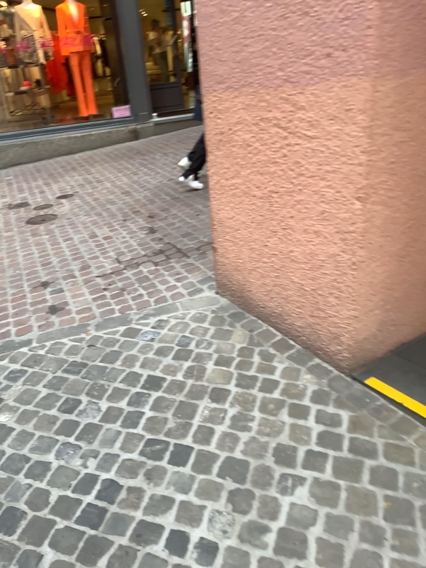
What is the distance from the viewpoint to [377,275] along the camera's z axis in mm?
1860

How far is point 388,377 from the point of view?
1.96 meters

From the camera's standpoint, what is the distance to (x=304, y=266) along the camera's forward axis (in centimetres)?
201

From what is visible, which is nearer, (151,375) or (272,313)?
(151,375)

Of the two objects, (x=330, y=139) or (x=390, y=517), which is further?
(x=330, y=139)

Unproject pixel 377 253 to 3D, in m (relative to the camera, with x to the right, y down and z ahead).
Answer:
(0.64, -0.10, 1.82)

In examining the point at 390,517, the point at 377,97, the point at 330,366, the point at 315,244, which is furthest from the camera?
the point at 330,366

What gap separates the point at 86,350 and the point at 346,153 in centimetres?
153

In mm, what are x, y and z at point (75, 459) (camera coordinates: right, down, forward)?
(-512, 681, 1761)

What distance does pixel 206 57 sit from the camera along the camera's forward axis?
214 cm

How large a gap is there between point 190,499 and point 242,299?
1.14 m

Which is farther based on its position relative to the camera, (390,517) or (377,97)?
(377,97)

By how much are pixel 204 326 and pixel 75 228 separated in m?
2.14

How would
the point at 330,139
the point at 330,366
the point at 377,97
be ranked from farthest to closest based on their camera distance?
the point at 330,366 > the point at 330,139 > the point at 377,97

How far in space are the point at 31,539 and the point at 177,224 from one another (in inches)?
106

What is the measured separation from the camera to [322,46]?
1598 mm

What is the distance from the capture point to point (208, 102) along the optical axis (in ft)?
7.28

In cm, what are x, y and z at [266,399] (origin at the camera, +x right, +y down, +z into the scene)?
(22, 50, 193)

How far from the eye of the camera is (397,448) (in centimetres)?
167

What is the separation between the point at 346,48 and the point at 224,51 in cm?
67

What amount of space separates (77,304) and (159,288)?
49cm

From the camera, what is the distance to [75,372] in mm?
2201

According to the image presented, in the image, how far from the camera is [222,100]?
2133 mm
